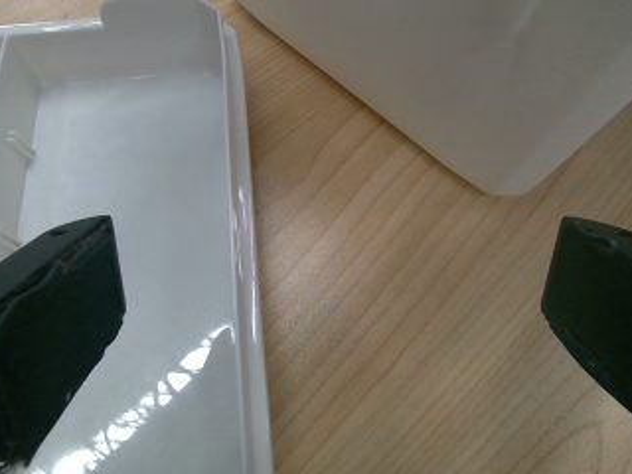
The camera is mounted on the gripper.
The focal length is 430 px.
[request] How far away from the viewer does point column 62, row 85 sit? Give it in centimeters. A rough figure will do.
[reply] around 18 centimeters
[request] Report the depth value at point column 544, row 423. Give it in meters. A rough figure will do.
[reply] around 0.13 meters
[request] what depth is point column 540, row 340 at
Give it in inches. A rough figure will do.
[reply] around 6 inches
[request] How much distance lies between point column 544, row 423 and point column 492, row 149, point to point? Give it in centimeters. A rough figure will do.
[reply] around 9 centimeters
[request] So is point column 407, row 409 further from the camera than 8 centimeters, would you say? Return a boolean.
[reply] true
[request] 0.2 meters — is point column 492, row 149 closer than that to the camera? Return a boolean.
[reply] true
